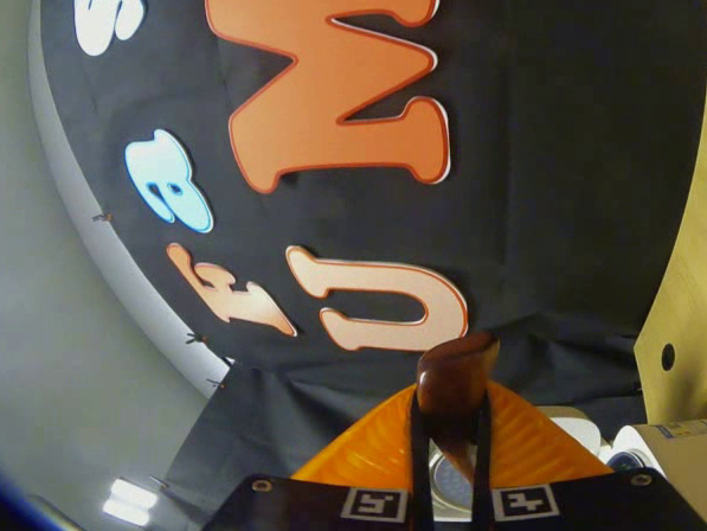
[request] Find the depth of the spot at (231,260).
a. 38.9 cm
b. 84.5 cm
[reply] b
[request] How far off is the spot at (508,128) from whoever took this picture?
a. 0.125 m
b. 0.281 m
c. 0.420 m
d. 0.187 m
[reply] c
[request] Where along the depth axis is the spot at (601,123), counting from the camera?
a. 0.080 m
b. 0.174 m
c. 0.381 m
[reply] c
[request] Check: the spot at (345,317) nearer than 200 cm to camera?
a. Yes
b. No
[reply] a
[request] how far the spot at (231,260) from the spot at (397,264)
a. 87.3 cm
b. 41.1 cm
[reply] b
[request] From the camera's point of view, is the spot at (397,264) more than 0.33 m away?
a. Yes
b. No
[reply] a
